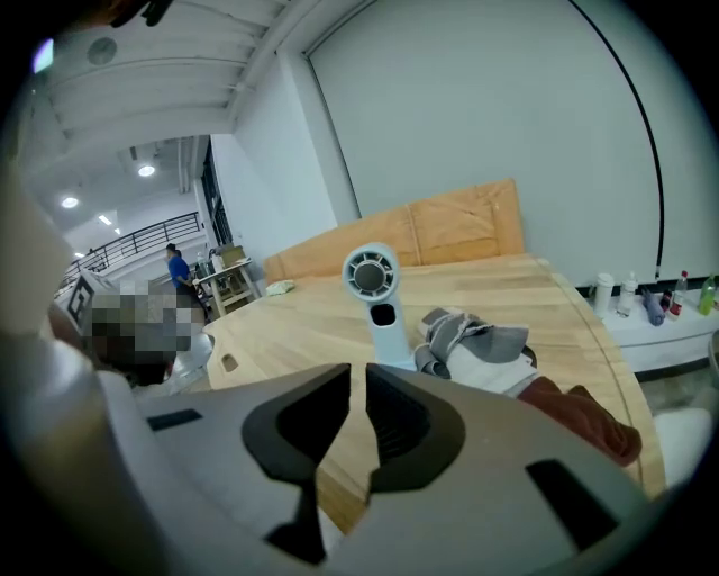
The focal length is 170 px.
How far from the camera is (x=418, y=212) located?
2.148ft

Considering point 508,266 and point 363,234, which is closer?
point 508,266

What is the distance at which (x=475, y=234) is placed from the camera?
551 millimetres

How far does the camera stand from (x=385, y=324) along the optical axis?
20.4 cm

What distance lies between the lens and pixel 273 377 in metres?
0.276

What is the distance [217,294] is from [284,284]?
1.112m

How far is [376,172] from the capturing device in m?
0.919

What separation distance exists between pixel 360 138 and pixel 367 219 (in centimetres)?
60.0

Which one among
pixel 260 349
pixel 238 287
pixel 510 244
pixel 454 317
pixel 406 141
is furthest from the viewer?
pixel 238 287

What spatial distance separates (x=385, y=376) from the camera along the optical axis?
0.089 m

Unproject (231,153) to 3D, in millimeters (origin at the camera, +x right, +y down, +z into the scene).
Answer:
(-1650, -1691, 1600)

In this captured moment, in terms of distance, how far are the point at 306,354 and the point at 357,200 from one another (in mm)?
1036

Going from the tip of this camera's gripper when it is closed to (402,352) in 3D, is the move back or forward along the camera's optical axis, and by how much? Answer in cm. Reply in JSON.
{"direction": "forward", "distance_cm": 10.5}

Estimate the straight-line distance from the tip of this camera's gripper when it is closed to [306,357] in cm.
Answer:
25.2

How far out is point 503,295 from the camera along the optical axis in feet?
0.982

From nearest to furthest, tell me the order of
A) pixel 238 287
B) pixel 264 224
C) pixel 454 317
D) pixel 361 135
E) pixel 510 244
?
1. pixel 454 317
2. pixel 510 244
3. pixel 361 135
4. pixel 264 224
5. pixel 238 287

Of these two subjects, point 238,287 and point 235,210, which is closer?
point 235,210

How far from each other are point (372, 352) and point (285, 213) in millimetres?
1356

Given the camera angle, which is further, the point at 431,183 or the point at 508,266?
the point at 431,183

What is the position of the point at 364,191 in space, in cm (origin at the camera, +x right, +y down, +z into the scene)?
(4.7, -58.5, 102.4)

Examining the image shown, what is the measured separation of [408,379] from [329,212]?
1040mm

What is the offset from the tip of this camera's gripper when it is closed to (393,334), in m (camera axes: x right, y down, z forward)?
(0.053, 0.013, 0.098)

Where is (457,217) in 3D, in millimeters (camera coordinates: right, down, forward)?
(384, -246, 571)

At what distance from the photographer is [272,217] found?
4.708 feet

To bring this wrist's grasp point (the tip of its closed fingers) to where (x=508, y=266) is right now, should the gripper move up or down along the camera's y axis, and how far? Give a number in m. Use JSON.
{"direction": "up", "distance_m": 0.102}

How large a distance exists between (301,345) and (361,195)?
3.303 ft

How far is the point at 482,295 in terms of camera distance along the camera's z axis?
0.331m
